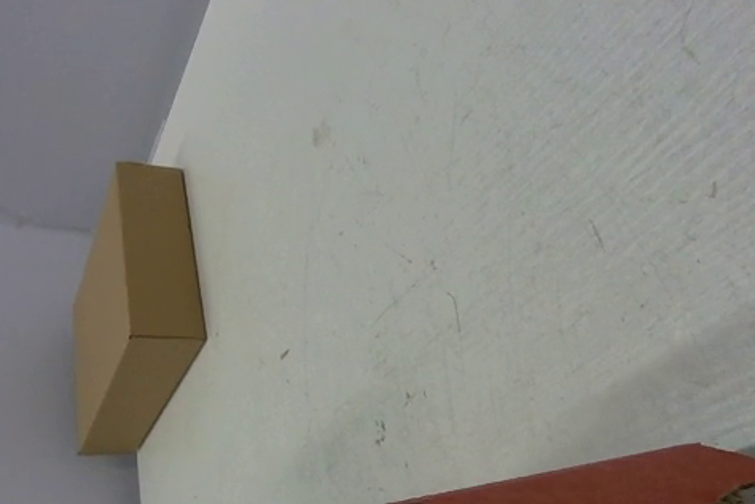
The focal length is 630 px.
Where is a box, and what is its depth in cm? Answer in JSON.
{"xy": [139, 316], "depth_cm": 48.6}
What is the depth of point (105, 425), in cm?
61.0
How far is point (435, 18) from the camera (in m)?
0.261
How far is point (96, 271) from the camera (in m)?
0.608
